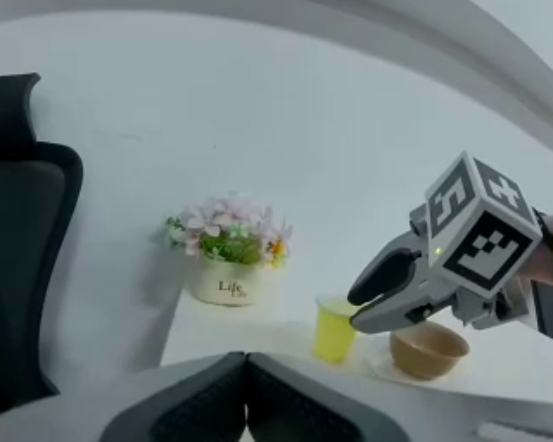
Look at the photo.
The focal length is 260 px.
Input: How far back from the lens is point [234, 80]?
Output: 19.8 in
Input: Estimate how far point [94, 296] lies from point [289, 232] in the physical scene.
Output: 17.7 in
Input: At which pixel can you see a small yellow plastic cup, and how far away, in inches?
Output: [332, 328], 12.7 in
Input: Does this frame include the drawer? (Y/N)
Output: N
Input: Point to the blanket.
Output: The camera can't see the blanket from here.
